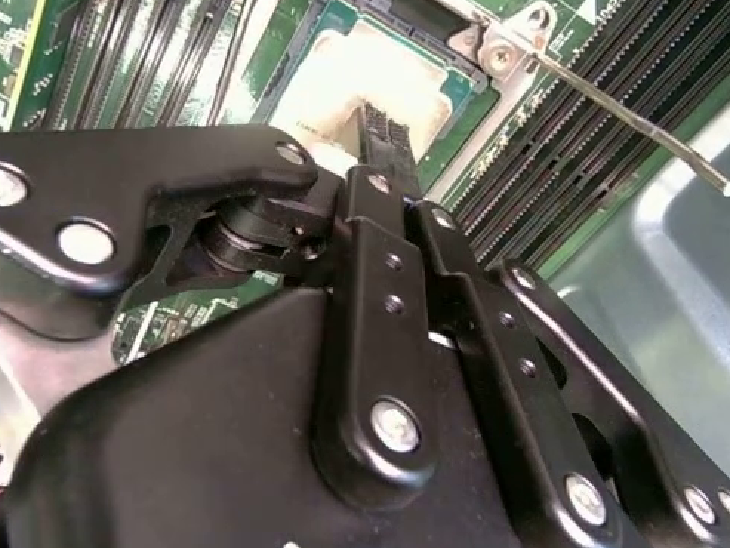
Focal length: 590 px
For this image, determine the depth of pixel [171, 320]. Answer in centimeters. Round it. 21
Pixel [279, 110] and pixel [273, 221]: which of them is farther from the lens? pixel [279, 110]
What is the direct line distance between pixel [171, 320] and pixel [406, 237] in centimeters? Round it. 12
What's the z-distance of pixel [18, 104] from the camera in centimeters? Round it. 13
